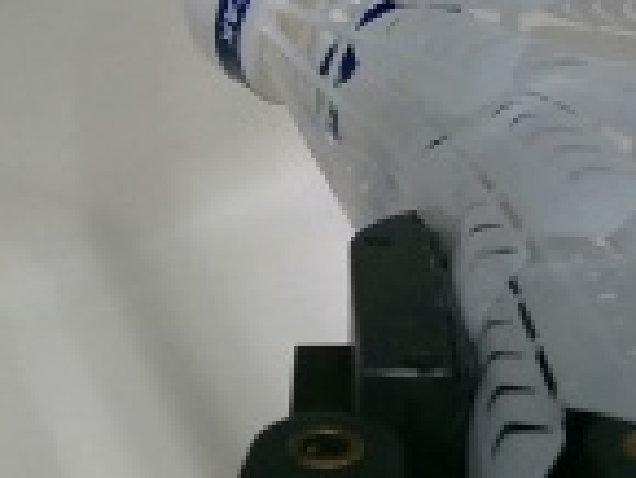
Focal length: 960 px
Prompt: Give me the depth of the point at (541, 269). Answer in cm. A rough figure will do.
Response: ~9 centimeters

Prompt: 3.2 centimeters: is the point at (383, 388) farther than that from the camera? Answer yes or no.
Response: yes

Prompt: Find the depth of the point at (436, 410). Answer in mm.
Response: ~76 millimeters

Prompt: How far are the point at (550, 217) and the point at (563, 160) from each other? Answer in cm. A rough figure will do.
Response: ~1 centimeter

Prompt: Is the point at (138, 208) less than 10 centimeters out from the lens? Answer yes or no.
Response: no

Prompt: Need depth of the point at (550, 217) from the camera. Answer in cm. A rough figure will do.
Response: ~10 centimeters

